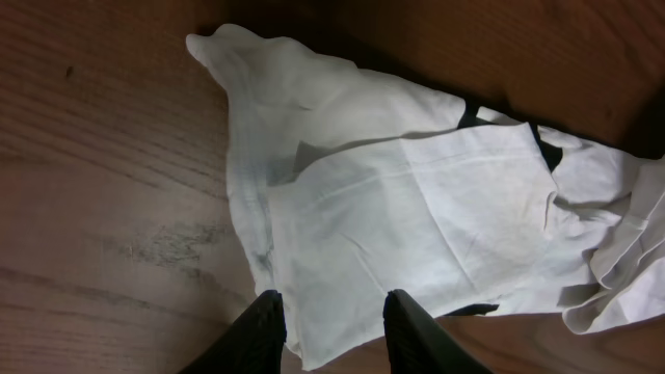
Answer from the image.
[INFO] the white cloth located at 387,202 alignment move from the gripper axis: right 3.2 centimeters, down 2.6 centimeters
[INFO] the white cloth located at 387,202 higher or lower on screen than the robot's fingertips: higher
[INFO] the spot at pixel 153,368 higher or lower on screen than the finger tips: lower
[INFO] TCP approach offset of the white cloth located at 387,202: 11.1 centimeters
